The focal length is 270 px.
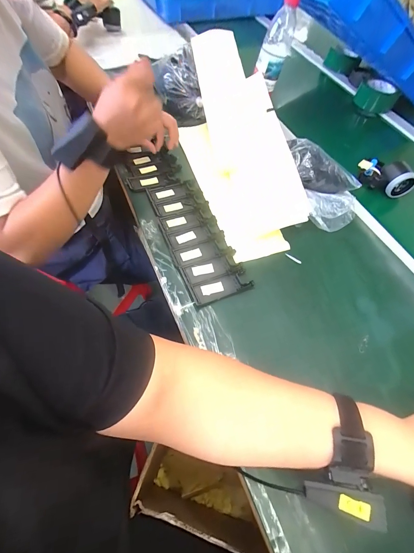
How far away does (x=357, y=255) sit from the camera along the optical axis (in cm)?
48.3

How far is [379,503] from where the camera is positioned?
24.1 centimetres

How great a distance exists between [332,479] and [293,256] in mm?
323

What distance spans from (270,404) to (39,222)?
1.304 ft

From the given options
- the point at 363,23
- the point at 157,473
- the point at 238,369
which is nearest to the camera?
the point at 238,369

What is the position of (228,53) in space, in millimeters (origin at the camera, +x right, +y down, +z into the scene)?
(52, -535, 654)

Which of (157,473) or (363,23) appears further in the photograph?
(157,473)

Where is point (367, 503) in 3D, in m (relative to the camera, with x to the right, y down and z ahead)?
(0.146, 0.205, 0.243)

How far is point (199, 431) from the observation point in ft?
0.922

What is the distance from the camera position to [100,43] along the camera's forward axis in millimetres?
764

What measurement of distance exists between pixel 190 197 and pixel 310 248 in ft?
0.824

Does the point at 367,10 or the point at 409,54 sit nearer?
the point at 367,10

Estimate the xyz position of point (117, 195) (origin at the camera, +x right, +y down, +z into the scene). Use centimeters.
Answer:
(-22.9, -20.7, 69.6)

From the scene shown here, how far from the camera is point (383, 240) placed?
50.5cm

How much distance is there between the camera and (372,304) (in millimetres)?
445

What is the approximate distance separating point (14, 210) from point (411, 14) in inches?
32.80

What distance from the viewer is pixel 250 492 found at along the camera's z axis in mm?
311

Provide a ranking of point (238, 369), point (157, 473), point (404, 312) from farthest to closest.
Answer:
point (157, 473) > point (404, 312) > point (238, 369)

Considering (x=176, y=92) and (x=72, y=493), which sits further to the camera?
(x=176, y=92)

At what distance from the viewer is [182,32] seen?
1003 millimetres

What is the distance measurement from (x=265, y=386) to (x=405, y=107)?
882mm

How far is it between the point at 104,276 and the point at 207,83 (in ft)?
1.801

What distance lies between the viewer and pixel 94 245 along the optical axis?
0.634 meters
